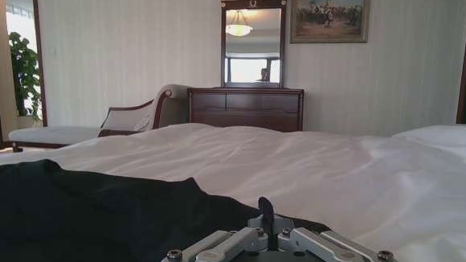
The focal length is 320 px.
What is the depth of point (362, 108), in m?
3.390
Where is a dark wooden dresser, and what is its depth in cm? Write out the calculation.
Pixel: (271, 108)
Opposite edges: (190, 107), (302, 110)
Apparent size = sqrt((302 - 190)**2 + (110 - 107)**2) = 112 px
True size ~ 112.7 cm
Depth = focal length * true size / apparent size = 320 * 112.7 / 112 = 322.0 cm
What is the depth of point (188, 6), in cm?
353.6
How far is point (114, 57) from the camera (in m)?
3.776
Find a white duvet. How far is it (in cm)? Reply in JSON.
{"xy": [426, 194], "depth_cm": 50.8}
